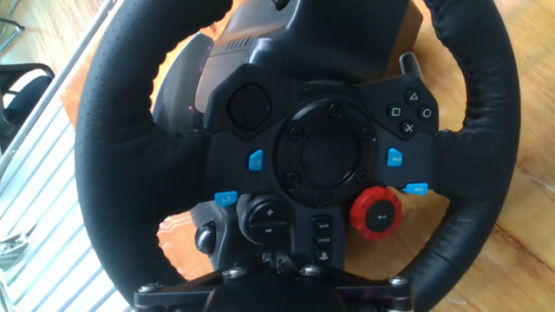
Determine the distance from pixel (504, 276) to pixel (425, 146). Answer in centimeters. about 17.3 centimeters
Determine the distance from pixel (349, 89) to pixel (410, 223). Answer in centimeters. about 20.0 centimeters
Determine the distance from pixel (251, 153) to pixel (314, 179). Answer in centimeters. about 4.5 centimeters
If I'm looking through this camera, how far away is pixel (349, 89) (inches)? about 8.5 inches
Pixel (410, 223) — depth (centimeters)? about 36.7 centimeters
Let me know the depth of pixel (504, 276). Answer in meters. about 0.328 meters
